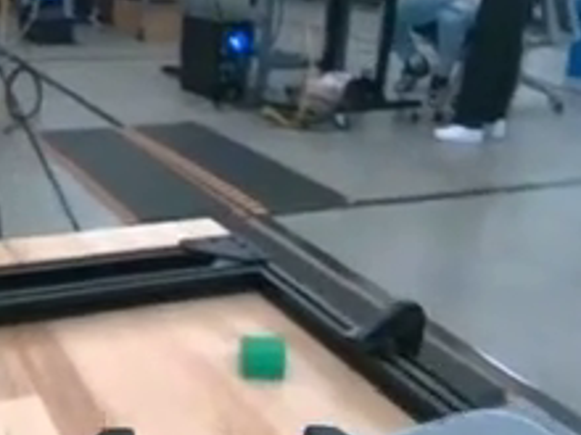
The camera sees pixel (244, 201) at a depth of 363.9 centimeters.
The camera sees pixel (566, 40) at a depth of 637.5 centimeters.
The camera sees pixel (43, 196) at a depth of 332.4 centimeters.
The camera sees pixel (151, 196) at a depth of 359.2 centimeters.
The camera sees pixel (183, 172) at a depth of 391.0 centimeters.
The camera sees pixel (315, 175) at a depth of 411.5 centimeters.
